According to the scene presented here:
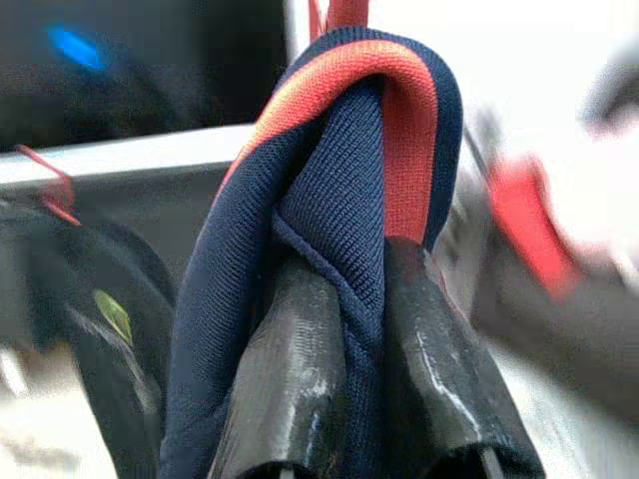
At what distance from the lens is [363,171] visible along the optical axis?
0.072 metres

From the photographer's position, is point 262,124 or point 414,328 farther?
point 262,124

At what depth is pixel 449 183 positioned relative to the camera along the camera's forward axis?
9.6 cm

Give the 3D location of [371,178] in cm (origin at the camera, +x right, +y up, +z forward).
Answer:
(0.9, 1.1, 7.3)

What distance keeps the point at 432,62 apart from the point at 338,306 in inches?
2.07

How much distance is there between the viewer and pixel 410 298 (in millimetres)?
65

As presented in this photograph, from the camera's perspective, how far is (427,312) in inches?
2.44

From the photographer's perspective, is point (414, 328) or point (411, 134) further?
point (411, 134)

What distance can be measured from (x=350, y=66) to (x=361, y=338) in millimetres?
47

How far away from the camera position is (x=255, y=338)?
64 millimetres

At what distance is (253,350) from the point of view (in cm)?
6.1

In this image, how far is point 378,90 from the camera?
0.244 feet

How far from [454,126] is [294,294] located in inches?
2.00

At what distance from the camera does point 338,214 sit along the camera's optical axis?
0.071 metres

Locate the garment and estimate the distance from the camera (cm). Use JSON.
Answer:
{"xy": [329, 180], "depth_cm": 7.2}

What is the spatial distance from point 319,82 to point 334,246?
30 millimetres

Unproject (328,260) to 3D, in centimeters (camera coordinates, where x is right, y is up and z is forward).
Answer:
(0.1, -0.4, 7.1)
